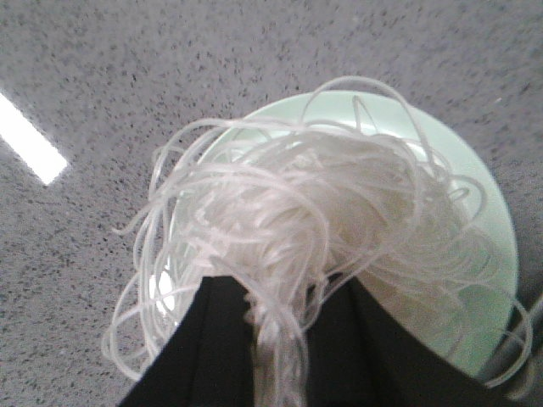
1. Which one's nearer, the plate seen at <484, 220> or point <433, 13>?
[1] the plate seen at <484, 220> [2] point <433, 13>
1
